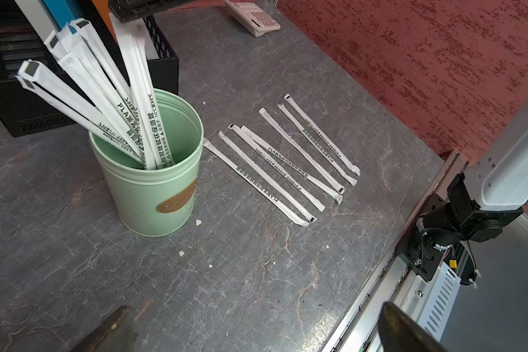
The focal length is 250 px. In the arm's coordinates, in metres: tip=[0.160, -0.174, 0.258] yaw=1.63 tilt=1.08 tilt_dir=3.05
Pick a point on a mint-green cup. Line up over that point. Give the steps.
Mint-green cup: pixel (153, 195)
Where the gripper would land: (198, 340)
Gap right in the image ≈ -0.071 m
Gap up in the image ≈ 0.113 m
Image right, in the arm's axes = (cos(yaw), sin(yaw)) = (cos(1.63), sin(1.63)) = (-0.059, 0.998)
Image up, in the arm's axes = (-sin(yaw), cos(yaw)) = (-0.998, -0.059)
Move = gap right · image right + gap up · image up = -0.071 · (-0.059, 0.998) + 0.113 · (-0.998, -0.059) = (-0.109, -0.078) m
Target = tip + move = (0.160, -0.174) + (-0.109, -0.078) = (0.051, -0.252) m
Distance to move = √((-0.109)² + (-0.078)²) = 0.134 m
Lined up already (within 0.02 m)? 0.134 ≥ 0.02, so no
